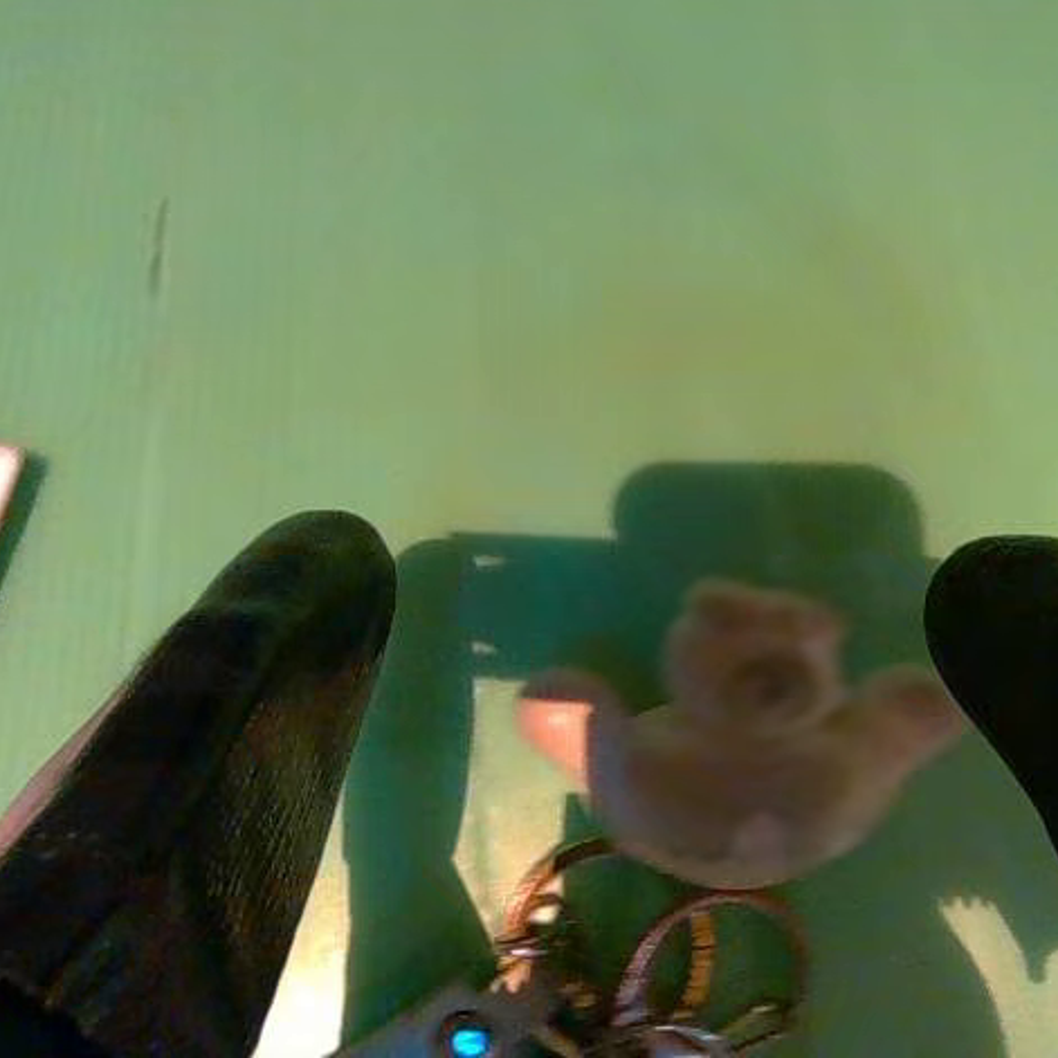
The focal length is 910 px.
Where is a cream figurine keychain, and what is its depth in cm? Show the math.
Pixel: (769, 767)
Opposite edges: (609, 833), (841, 638)
Size in pixels = √((841 − 609)² + (833 − 638)²) = 303 px
True size ≈ 4.0 cm
Distance = focal length × true size / size in pixels = 910 × 4.0 / 303 = 12.0 cm
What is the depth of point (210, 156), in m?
0.155
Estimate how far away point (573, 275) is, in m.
0.145
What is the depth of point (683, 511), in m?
0.131
